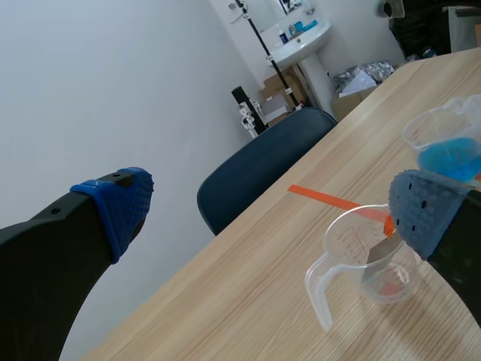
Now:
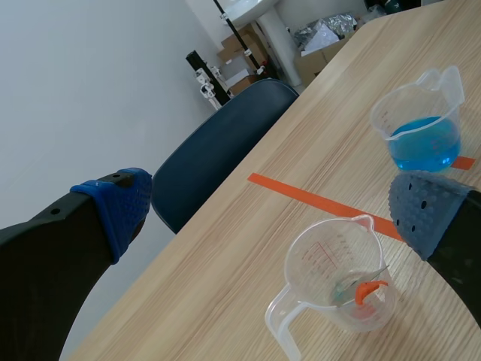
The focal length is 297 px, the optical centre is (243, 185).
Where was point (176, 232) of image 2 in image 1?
[217, 233]
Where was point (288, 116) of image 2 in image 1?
[327, 139]
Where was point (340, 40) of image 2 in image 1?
[377, 84]
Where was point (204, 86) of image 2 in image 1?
[245, 118]
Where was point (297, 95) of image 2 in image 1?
[336, 123]
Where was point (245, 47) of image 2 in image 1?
[286, 86]
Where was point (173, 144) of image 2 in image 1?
[212, 167]
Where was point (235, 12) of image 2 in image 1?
[279, 55]
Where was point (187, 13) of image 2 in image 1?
[235, 54]
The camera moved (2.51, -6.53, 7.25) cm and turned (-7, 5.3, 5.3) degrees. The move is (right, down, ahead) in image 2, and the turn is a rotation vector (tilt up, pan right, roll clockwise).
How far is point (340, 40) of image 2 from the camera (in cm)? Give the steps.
Match in image 1: (377, 84)
Lens distortion: small
Without the rotation = (377, 84) rotated by (7, -5.3, -5.3) degrees = (340, 35)
Disparity in y = 35 − 40 = -5 px, too small to triangulate
Depth by eye ≈ 217.3 cm
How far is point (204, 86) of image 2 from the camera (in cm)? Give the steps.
Match in image 1: (245, 118)
Lens distortion: small
Without the rotation = (245, 118) rotated by (7, -5.3, -5.3) degrees = (209, 80)
Disparity in y = 80 − 86 = -6 px, too small to triangulate
Depth by eye ≈ 182.6 cm
